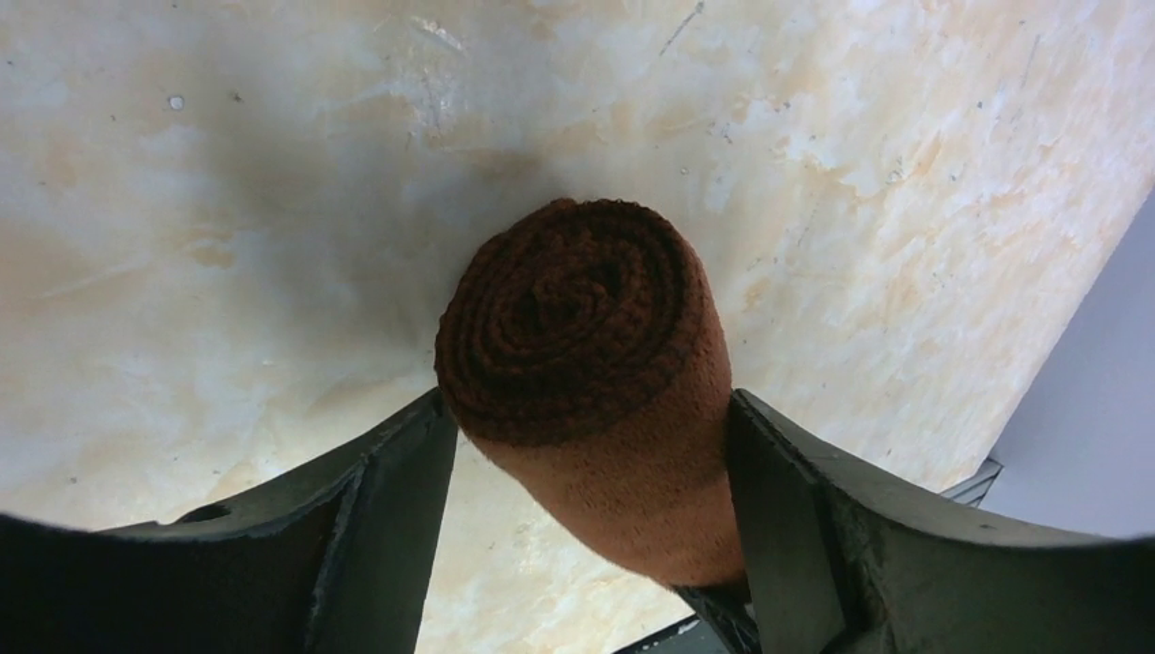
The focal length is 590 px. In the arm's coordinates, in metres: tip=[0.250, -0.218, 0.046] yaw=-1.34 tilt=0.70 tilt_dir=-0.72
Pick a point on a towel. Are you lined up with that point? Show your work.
Towel: at (583, 360)
Going straight down, the gripper lands at: (587, 403)
Error right in the picture: about -0.011 m
Error up in the picture: about 0.024 m
Picture right, in the arm's axes = (cos(yaw), sin(yaw)) = (cos(-1.34), sin(-1.34)) = (0.229, -0.973)
Picture up, in the arm's axes = (-sin(yaw), cos(yaw)) = (0.973, 0.229)
Move = error right * picture right + error up * picture up = -0.011 * (0.229, -0.973) + 0.024 * (0.973, 0.229) = (0.021, 0.016) m
Goal = tip + move = (0.250, -0.218) + (0.021, 0.016) = (0.271, -0.202) m
Length of the move = sqrt(0.021^2 + 0.016^2) = 0.026 m
Lined up (within 0.02 m)? 0.026 >= 0.02, so no
